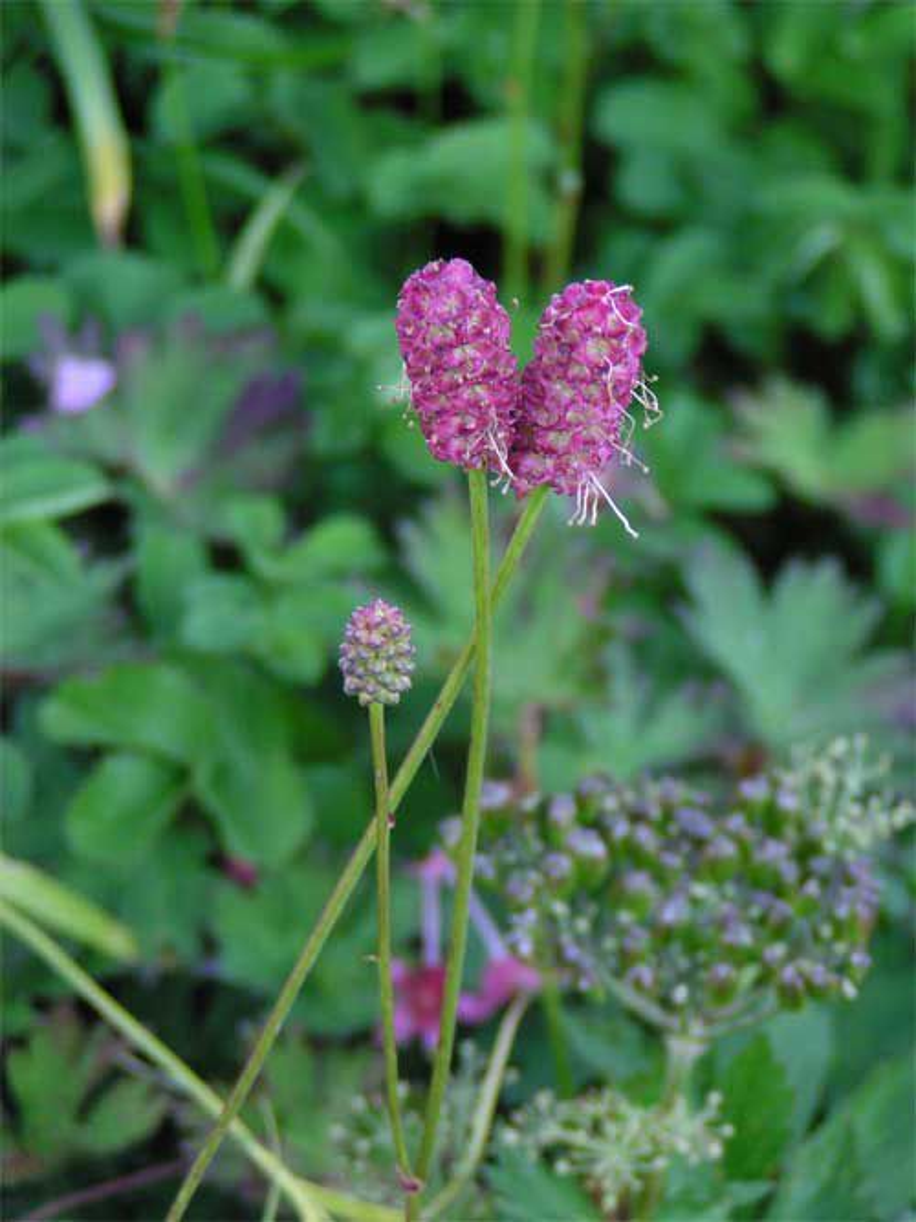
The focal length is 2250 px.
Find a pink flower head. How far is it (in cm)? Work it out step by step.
Location: (579, 392)
Opposite edges: (574, 519), (605, 281)
Apparent size = √((605 - 574)² + (519 - 281)²) = 240 px
True size ≈ 2.4 cm
Distance from the camera = focal length · true size / apparent size = 2250 · 2.4 / 240 = 22.5 cm
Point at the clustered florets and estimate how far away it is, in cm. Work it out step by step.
Location: (695, 887)
Opposite edges: (482, 880), (874, 883)
Apparent size = √((874 - 482)² + (883 - 880)²) = 392 px
True size ≈ 5.4 cm
Distance from the camera = focal length · true size / apparent size = 2250 · 5.4 / 392 = 31.0 cm
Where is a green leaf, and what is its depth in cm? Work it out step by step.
Location: (788, 643)
Opposite edges: (691, 559), (876, 720)
Apparent size = √((876 - 691)² + (720 - 559)²) = 245 px
True size ≈ 4.5 cm
Distance from the camera = focal length · true size / apparent size = 2250 · 4.5 / 245 = 41.3 cm
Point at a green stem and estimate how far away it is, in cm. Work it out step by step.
Location: (468, 829)
Opposite edges: (413, 1213), (484, 471)
Apparent size = √((484 - 413)² + (1213 - 471)²) = 745 px
True size ≈ 7.9 cm
Distance from the camera = focal length · true size / apparent size = 2250 · 7.9 / 745 = 23.9 cm
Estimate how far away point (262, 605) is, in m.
0.386
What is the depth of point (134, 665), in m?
0.377
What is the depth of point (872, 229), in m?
0.465
